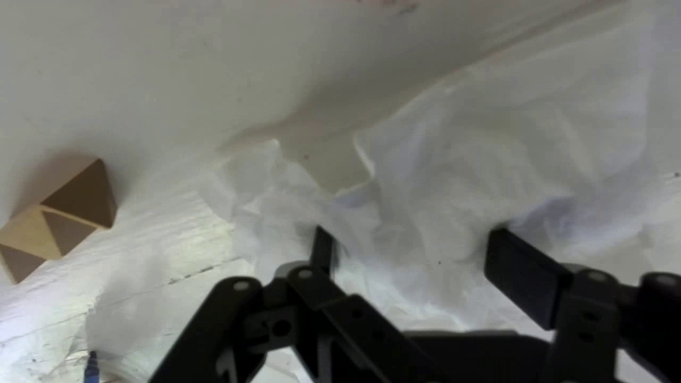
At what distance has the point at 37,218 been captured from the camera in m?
0.143

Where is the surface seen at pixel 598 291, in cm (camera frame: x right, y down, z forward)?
(7.3, 2.8, 11.2)

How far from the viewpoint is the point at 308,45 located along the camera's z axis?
11.8cm

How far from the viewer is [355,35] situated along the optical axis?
116 mm

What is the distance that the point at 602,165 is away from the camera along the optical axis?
137 millimetres

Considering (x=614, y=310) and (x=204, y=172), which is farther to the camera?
(x=204, y=172)

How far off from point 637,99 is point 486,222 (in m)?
0.063

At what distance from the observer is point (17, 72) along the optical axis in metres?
0.129

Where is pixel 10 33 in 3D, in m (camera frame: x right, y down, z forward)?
(-0.103, -0.050, 0.121)

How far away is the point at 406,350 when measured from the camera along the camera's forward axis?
80 millimetres

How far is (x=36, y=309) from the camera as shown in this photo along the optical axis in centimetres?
20.8

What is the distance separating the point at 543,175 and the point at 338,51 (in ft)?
0.279

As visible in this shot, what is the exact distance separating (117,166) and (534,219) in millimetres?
162

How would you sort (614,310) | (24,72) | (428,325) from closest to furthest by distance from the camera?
(614,310) → (24,72) → (428,325)

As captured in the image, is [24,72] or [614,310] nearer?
[614,310]

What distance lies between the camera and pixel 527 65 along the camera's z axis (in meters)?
0.118

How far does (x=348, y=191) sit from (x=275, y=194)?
1.12 inches

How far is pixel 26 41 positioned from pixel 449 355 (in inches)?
6.06

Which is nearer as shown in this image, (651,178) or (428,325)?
(651,178)

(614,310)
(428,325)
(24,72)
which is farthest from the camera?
(428,325)

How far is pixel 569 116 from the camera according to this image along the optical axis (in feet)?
0.418

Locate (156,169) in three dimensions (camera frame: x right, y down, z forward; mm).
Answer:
(-71, -10, 149)

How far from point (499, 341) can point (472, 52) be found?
81 millimetres
